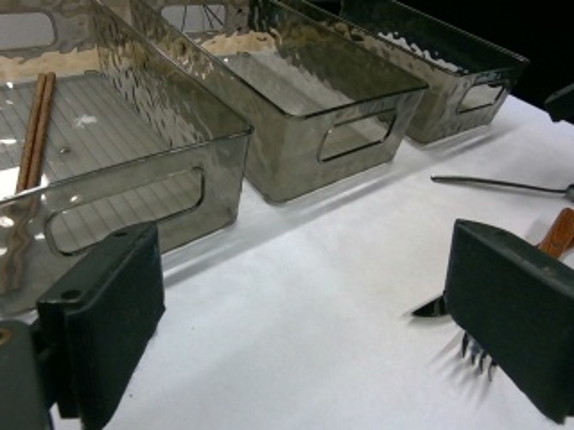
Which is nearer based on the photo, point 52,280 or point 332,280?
point 52,280

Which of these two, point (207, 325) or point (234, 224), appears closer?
point (207, 325)

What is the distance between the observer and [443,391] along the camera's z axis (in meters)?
0.21

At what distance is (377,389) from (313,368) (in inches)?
1.39

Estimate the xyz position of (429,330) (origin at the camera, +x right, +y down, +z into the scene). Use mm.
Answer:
(87, 71, 240)

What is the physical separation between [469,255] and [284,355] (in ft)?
0.47

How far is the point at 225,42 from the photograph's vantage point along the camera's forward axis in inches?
18.70

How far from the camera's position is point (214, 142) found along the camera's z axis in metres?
0.21

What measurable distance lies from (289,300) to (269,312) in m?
0.02

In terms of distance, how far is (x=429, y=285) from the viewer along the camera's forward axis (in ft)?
0.88

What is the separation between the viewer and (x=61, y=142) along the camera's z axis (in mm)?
300

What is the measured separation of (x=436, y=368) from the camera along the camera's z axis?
0.22 meters

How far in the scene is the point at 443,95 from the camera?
1.198ft

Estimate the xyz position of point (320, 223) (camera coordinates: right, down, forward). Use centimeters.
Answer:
(2.4, 0.6, 29.2)

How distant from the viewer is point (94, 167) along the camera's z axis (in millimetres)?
286

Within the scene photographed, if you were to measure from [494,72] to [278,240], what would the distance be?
28.7cm

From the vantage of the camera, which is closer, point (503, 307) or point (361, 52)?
point (503, 307)

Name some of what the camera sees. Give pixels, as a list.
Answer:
- fork tines (472,353)
